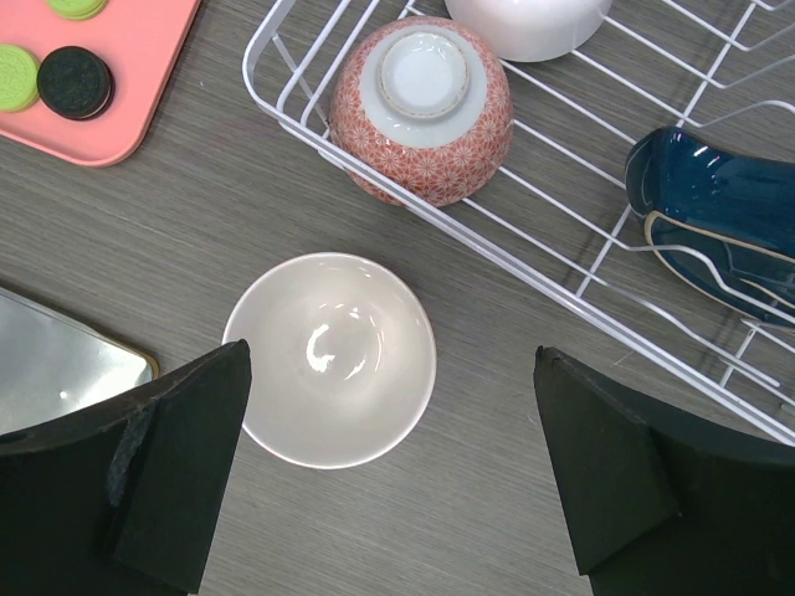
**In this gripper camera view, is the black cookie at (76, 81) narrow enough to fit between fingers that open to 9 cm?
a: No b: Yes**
b: Yes

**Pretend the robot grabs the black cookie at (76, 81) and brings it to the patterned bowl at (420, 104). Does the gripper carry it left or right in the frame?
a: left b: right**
b: right

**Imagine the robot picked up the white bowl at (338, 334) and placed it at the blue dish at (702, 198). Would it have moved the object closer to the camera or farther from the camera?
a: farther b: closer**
b: closer

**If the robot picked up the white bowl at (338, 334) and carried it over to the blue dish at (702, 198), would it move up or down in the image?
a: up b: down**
a: up

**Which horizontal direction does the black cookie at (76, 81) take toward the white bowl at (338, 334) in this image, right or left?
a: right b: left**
a: right

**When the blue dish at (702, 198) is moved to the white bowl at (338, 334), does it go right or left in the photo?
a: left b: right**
a: left

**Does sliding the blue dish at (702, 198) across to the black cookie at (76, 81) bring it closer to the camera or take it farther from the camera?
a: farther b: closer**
a: farther

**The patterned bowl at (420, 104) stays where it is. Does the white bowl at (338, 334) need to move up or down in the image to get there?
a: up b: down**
a: up

